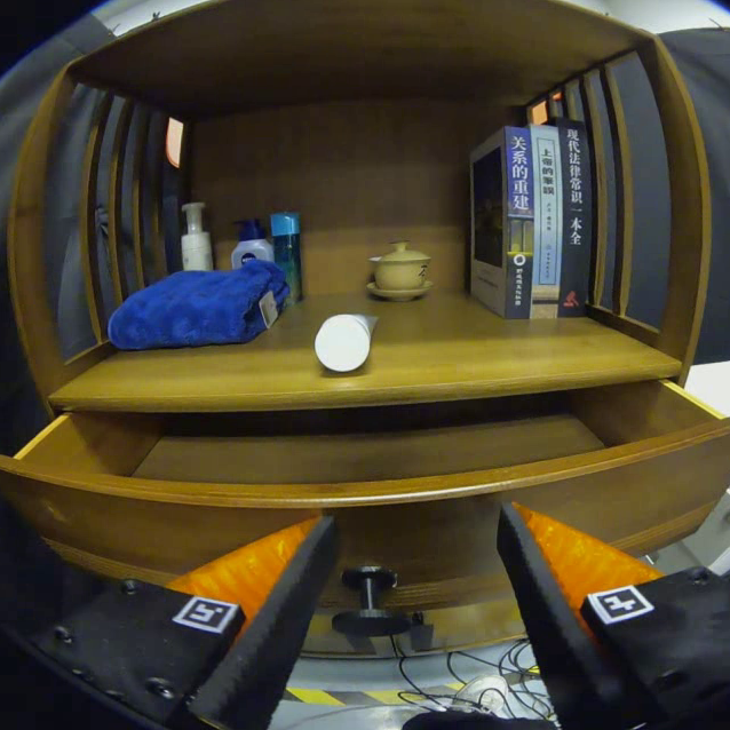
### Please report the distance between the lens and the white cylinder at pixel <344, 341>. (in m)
Approximately 0.251 m.

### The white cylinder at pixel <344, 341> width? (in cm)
Looks like 3.9 cm.

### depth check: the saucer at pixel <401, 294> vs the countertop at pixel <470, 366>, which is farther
My answer is the saucer.

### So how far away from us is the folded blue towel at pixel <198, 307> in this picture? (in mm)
The folded blue towel at pixel <198, 307> sits about 315 mm away.

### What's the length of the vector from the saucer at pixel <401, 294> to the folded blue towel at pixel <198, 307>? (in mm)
Best guess: 266 mm.

